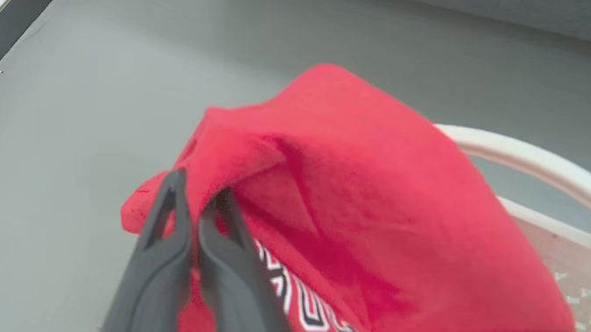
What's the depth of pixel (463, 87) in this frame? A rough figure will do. about 452 millimetres
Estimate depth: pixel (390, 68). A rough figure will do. about 466 millimetres
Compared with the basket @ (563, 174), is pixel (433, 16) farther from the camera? yes
